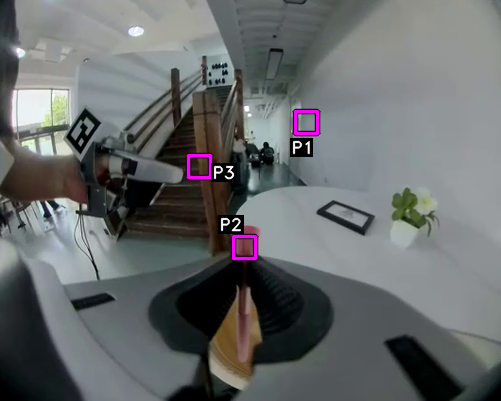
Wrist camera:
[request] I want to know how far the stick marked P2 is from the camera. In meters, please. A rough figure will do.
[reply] 0.1
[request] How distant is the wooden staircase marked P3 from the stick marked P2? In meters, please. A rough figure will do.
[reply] 0.9
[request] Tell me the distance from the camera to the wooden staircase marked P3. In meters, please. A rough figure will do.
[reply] 0.9
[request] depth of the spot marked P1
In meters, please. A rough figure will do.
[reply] 2.3
